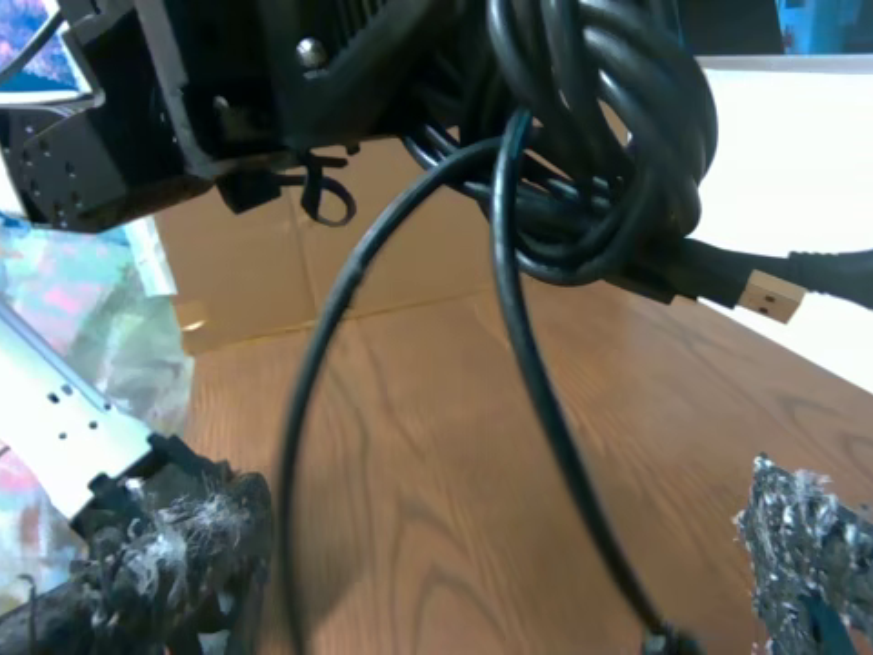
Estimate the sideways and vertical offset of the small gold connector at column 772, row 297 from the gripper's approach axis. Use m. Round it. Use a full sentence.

To center the small gold connector at column 772, row 297 on the tool axis, the gripper moves 0.06 m to the right and 0.02 m up.

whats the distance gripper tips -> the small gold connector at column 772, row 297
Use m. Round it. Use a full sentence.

Measured from the fingertips, the small gold connector at column 772, row 297 is 0.08 m away.

